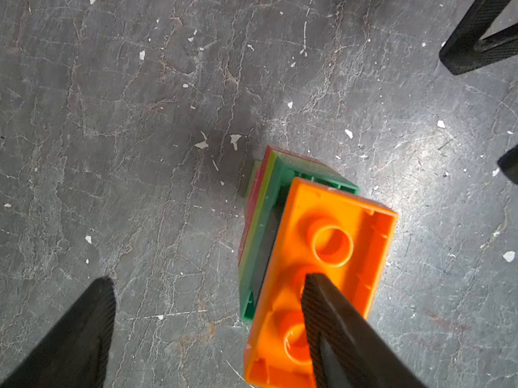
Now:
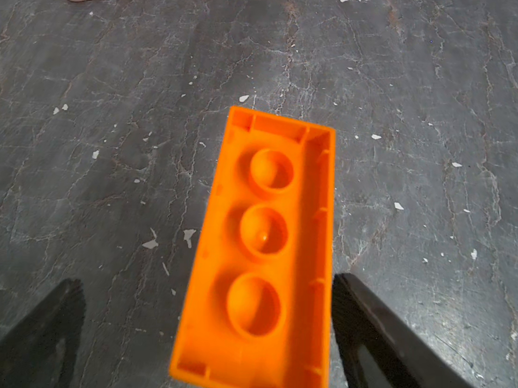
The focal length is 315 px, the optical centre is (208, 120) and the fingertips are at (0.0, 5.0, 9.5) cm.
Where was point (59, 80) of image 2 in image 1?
out of view
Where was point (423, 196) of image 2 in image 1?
[471, 115]
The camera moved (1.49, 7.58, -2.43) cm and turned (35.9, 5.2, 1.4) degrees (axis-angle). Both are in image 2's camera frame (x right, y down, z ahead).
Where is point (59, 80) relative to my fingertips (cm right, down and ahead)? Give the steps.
In image 1: out of view, so can't triangulate
Depth ≈ 27.1 cm
Right of the camera ≈ -12.9 cm
Down from the camera ≈ -3.2 cm
Offset = (right, down, depth) - fingertips = (-12.9, -3.2, 27.1) - (0.0, 5.0, 9.5) = (-12.9, -8.2, 17.6) cm
Between the fingers? no
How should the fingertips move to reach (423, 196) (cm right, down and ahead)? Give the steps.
In image 1: (471, 115)
Lens distortion: small
Corrected for the turn = (471, 115) rotated by (-35.9, -5.2, -1.4) degrees = (474, 324)
Parallax in y = 324 - 196 = 128 px
Pixels from centre = 324 - 120 = 204 px
Depth = (focal length · move down - pixels from centre · move ahead) / parallax = (315 · 7.58 - 204 · (-2.43)) / 128 = (2387.7 - (-495.72)) / 128 = 2883.42 / 128 = 22.5 cm
Right of the camera ≈ 15.3 cm
Down from the camera ≈ 5.1 cm
Offset = (right, down, depth) - fingertips = (15.3, 5.1, 22.5) - (0.0, 5.0, 9.5) = (15.3, 0.1, 13.0) cm
Between the fingers? no
